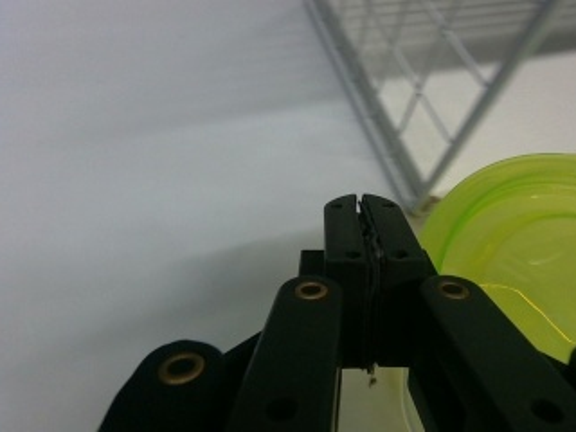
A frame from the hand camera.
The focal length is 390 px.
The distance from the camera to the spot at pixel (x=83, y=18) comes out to 218 mm.
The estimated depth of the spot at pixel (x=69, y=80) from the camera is 196 mm.
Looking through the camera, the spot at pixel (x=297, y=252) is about 158 mm away.
